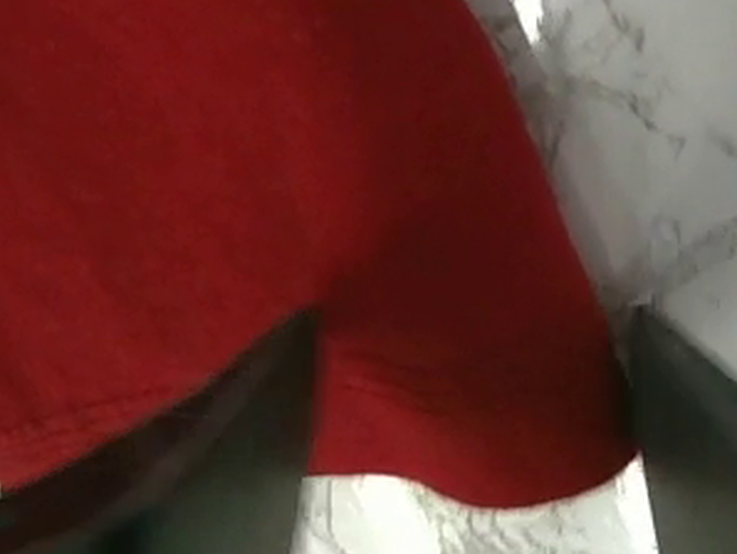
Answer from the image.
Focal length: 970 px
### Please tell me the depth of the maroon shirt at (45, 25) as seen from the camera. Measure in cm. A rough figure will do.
16

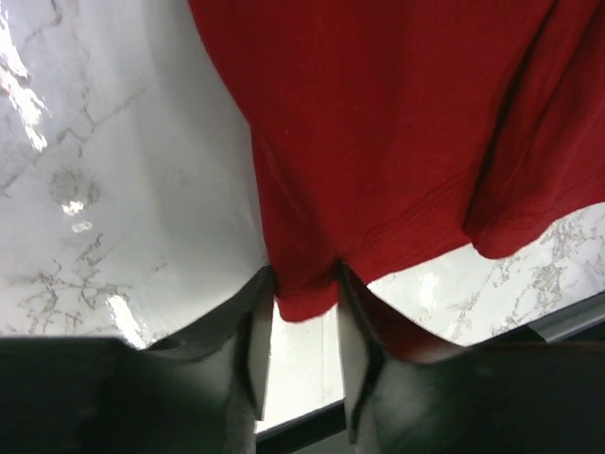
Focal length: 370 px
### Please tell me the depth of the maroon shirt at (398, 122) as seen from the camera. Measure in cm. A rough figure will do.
13

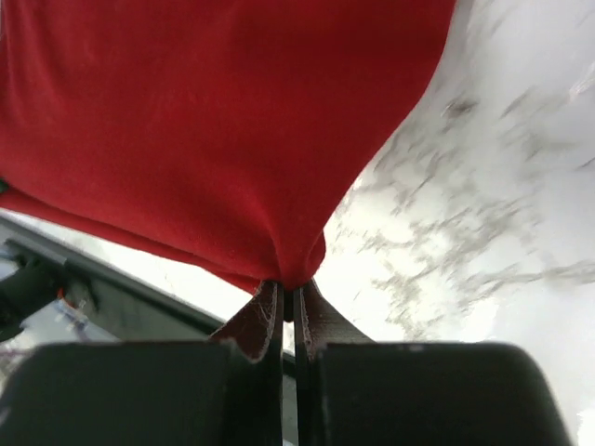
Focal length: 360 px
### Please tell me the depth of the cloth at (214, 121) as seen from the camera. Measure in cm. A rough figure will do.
18

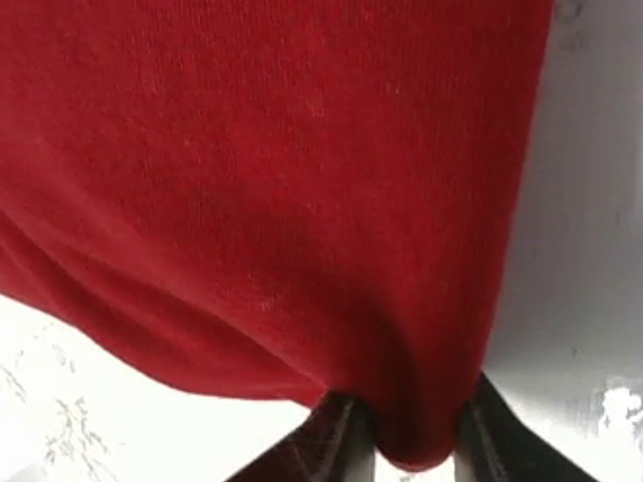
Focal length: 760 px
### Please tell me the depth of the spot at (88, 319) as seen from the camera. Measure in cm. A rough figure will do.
20

